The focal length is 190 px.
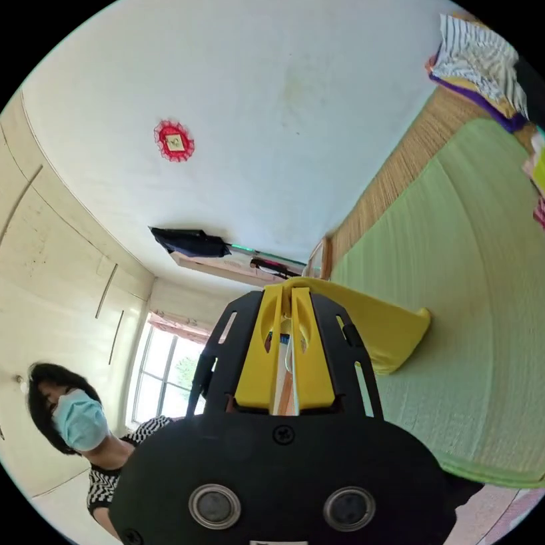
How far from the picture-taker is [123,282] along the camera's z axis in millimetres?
2684

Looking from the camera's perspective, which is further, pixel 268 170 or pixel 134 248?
pixel 134 248

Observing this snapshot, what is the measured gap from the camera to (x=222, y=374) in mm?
64

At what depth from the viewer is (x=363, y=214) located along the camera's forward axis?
0.912 meters

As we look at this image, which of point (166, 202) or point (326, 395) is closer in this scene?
point (326, 395)

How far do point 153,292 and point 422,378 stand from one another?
4.307 meters

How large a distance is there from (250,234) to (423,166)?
1.354 meters

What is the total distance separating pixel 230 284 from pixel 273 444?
300.7 cm

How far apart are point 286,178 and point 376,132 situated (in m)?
0.559

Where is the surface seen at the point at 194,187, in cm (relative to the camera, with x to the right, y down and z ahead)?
(-56.6, -62.0, 123.6)

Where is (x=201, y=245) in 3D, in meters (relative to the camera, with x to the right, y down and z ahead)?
(-0.680, -0.264, 1.727)

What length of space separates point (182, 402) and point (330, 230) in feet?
13.176

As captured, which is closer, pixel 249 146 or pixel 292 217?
pixel 249 146

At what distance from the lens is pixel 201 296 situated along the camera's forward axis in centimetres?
358.3

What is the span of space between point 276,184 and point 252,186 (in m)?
0.161

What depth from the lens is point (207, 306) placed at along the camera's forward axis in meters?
3.526

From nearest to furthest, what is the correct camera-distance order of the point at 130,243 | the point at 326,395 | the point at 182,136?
the point at 326,395
the point at 182,136
the point at 130,243

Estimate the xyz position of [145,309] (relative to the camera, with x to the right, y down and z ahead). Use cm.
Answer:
(-265.0, 70.6, 335.0)

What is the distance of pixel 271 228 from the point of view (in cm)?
148.6

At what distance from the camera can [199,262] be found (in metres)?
2.663

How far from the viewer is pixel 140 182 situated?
4.022 ft

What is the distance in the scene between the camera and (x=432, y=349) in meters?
0.319

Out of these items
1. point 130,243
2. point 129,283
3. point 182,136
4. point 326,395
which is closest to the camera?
point 326,395
